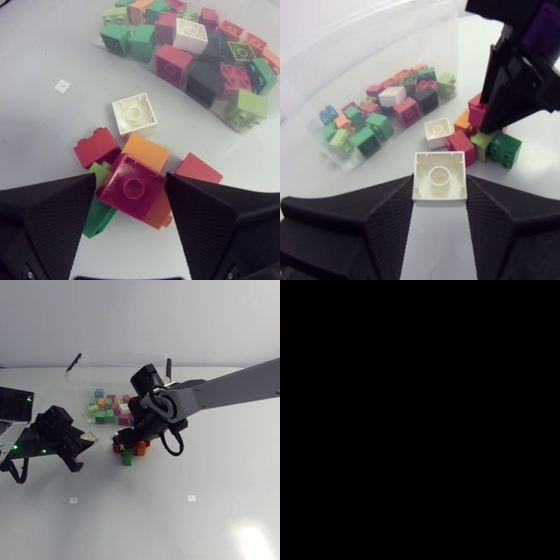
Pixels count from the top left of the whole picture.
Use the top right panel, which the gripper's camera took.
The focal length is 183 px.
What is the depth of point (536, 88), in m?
0.127
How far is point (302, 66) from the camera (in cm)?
11.8
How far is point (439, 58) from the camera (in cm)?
23.5
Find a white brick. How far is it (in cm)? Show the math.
Pixel: (440, 172)
Edges: (438, 152), (439, 200)
Size in the image = sqrt((439 - 438)^2 + (200 - 152)^2) = 48 px
Physical size ≈ 2.9 cm
Distance = focal length * physical size / size in the image = 183 * 2.9 / 48 = 11.1 cm
